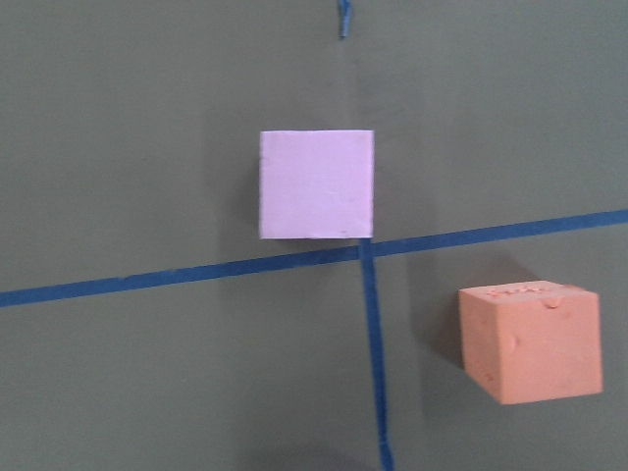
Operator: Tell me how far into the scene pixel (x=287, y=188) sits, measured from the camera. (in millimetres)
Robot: 253
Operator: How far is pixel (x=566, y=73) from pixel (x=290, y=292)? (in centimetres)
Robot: 24.8
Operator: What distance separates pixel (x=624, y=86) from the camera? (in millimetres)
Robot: 324
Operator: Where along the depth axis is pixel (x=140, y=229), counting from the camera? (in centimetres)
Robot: 30.8
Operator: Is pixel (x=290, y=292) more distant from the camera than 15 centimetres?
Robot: Yes.
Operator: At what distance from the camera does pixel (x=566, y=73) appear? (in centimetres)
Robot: 32.1
